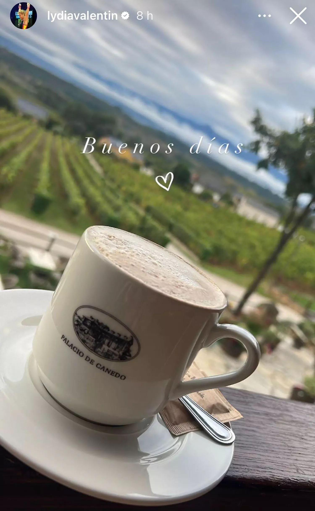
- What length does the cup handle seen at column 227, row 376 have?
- around 5.2 centimetres
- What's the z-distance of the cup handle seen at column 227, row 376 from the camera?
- The cup handle seen at column 227, row 376 sits about 29.2 centimetres away.
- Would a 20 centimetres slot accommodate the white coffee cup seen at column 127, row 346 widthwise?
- yep
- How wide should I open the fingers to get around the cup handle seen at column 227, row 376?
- Roughly 2.7 centimetres.
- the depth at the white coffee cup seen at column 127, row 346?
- About 25.1 centimetres.
